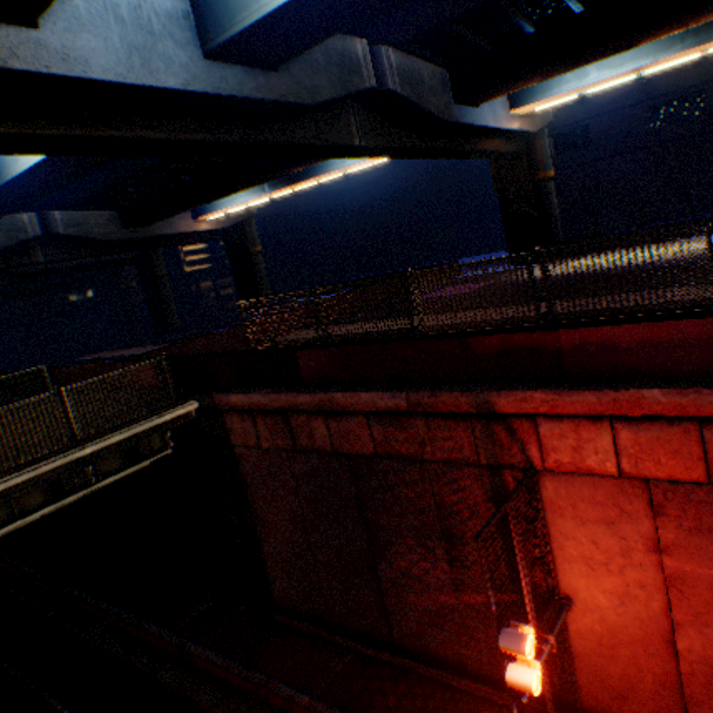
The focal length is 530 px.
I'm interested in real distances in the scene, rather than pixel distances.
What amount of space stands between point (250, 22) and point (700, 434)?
11.1m

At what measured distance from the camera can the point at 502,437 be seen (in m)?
9.00

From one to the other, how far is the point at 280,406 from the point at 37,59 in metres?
7.83

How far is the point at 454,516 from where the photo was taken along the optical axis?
33.8 ft

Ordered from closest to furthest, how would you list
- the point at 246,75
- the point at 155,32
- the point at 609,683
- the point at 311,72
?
the point at 609,683, the point at 155,32, the point at 246,75, the point at 311,72

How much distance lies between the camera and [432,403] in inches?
376

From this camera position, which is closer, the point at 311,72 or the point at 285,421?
the point at 285,421

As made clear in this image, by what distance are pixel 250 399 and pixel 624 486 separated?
836cm

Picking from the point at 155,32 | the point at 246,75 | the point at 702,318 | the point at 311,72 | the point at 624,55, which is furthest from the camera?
the point at 624,55

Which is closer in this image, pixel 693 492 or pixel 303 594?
pixel 693 492

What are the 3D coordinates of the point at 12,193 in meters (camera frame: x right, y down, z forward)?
(-12.96, -6.31, 21.45)

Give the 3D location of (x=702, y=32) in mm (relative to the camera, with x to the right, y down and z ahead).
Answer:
(13155, -12327, 17941)

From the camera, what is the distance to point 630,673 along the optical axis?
8.83 metres

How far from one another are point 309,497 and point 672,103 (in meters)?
35.4

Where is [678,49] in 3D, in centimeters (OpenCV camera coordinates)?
(1260, -1200, 1857)

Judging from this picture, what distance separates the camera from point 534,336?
27.2 feet

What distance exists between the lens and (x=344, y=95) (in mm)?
15026

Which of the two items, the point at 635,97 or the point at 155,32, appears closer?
the point at 155,32

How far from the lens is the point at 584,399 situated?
770 centimetres

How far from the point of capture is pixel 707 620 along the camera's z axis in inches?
305

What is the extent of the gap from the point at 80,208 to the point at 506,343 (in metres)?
34.5

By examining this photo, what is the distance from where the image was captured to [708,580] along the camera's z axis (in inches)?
296

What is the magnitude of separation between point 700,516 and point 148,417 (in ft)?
38.6
